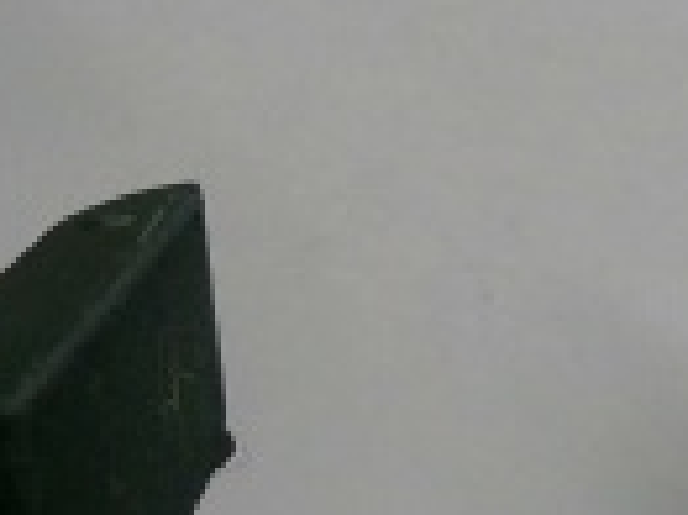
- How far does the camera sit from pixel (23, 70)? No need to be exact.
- It's about 283 mm away.
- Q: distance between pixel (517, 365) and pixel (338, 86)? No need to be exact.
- 84 mm
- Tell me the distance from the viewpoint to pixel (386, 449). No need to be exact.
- 182 mm from the camera.
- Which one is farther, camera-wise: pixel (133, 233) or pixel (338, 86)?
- That would be pixel (338, 86).
